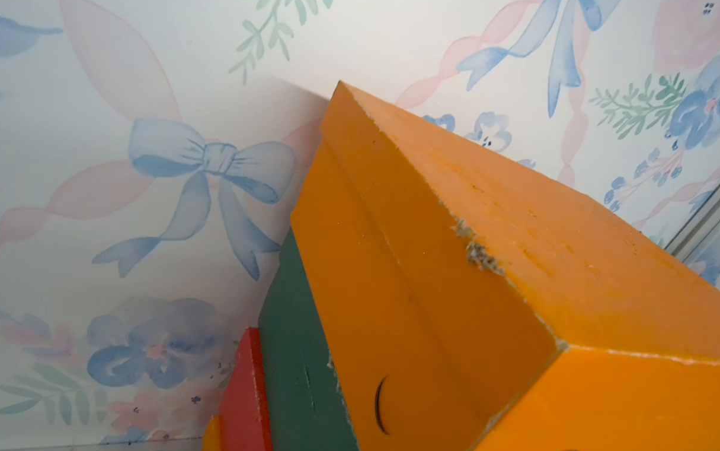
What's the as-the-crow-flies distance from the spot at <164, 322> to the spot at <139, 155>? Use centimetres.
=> 17.5 cm
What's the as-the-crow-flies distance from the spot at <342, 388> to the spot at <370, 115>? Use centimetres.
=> 15.3 cm
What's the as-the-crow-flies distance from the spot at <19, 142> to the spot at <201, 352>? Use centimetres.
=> 26.0 cm
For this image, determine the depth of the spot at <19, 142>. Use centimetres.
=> 31.2 cm
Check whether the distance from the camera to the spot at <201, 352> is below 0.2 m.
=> no
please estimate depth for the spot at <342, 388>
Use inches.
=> 8.7 in
